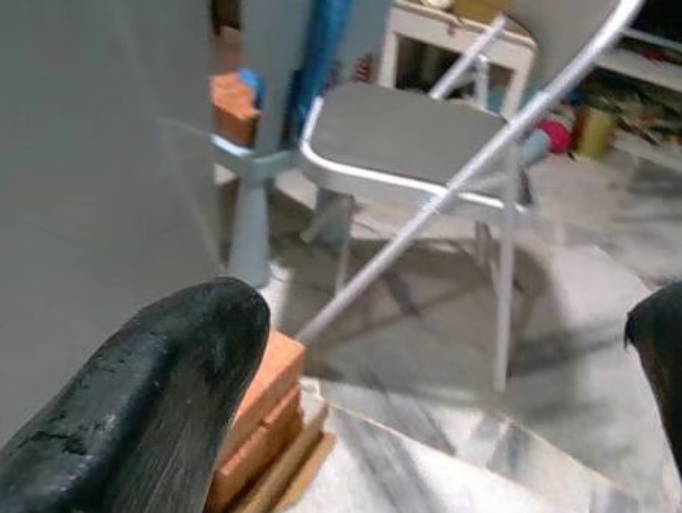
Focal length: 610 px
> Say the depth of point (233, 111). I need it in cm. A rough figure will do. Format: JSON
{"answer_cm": 107}
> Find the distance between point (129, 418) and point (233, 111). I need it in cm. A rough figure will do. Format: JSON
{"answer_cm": 106}
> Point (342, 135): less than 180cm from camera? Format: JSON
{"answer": true}
